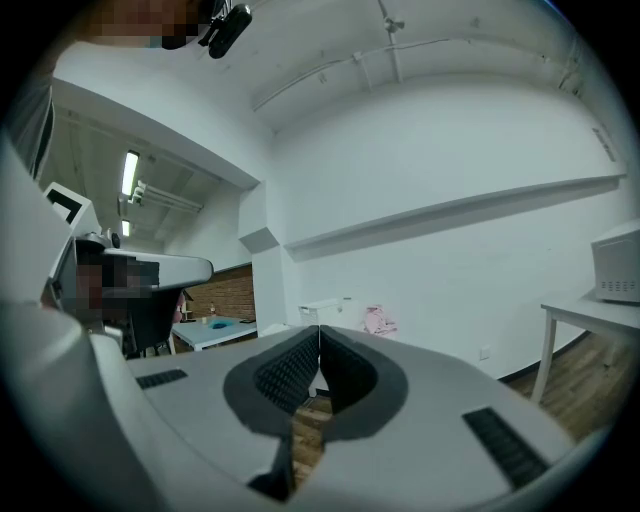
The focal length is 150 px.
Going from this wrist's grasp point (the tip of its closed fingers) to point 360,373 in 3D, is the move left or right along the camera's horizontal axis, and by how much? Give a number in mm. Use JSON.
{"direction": "right", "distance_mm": 28}

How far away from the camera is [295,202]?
1.32 metres

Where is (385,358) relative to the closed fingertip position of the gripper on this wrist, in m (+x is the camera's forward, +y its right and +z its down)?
(-0.044, 0.040, -0.001)

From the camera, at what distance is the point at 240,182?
1.28 metres

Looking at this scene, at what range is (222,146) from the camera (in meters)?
0.96

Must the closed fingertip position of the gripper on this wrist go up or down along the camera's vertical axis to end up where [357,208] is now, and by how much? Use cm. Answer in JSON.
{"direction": "up", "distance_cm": 38.3}

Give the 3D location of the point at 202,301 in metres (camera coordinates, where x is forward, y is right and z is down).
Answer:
(2.231, -2.099, 0.859)

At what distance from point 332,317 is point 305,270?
2.086 feet

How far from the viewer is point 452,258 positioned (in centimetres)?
86.1

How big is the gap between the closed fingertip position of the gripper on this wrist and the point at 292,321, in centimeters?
122.7

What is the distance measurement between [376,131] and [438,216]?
35.13 inches

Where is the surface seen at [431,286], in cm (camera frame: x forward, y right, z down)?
(90.4, 78.2, 23.1)

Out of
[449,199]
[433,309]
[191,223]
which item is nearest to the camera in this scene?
[449,199]

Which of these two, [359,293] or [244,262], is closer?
[359,293]

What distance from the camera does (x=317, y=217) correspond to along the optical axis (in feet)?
3.93

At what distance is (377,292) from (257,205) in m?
1.27

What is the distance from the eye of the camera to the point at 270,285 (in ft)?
4.23

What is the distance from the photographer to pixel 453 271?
0.85 metres

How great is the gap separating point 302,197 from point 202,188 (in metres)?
2.42

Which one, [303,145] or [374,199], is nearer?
[374,199]

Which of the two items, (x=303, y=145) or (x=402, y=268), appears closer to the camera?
(x=402, y=268)

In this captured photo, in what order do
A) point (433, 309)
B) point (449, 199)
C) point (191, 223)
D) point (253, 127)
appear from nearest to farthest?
1. point (449, 199)
2. point (433, 309)
3. point (253, 127)
4. point (191, 223)

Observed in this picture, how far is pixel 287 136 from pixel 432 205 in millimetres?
1742

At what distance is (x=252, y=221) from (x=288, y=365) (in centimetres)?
140.3

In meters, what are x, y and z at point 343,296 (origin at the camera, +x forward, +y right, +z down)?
(1.181, 0.190, 0.347)

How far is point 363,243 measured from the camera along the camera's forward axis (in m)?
1.17

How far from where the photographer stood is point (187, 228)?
2.69m
